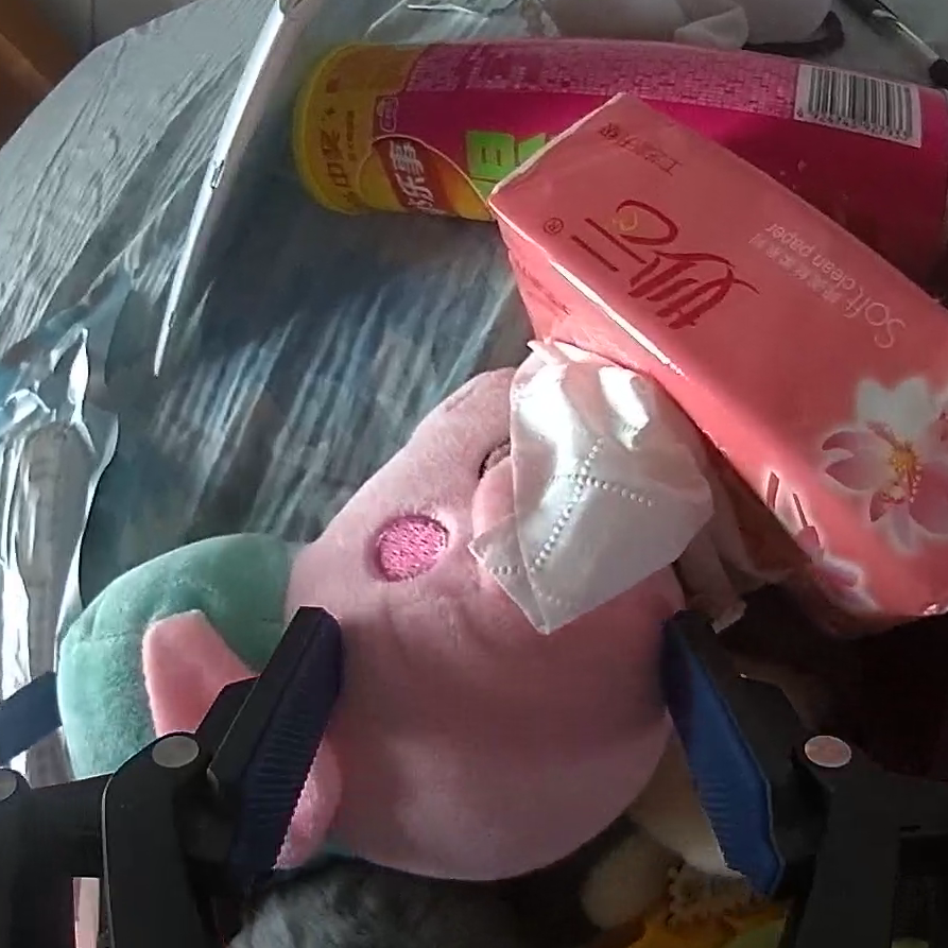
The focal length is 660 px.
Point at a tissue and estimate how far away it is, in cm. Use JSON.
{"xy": [599, 501], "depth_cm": 10.1}
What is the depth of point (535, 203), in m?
0.124
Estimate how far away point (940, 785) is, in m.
0.066
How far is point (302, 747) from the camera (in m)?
0.093
